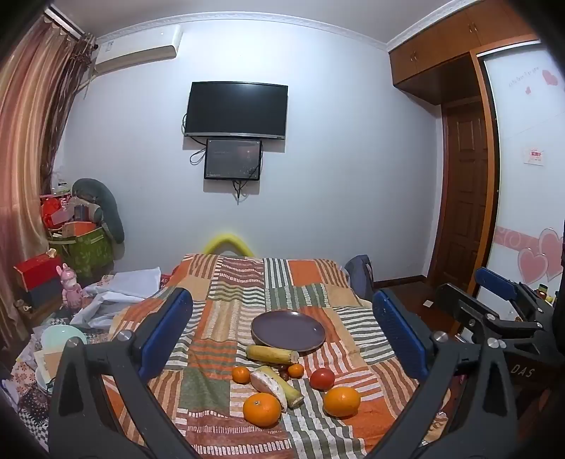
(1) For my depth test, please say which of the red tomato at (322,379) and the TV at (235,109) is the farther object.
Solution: the TV
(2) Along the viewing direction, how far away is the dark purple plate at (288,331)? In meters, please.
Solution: approx. 0.532 m
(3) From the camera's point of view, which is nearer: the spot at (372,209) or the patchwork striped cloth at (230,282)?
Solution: the patchwork striped cloth at (230,282)
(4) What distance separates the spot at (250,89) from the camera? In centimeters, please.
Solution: approx. 133.6 cm
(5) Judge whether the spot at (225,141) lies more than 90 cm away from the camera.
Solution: yes
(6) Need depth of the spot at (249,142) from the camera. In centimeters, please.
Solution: approx. 141.5 cm
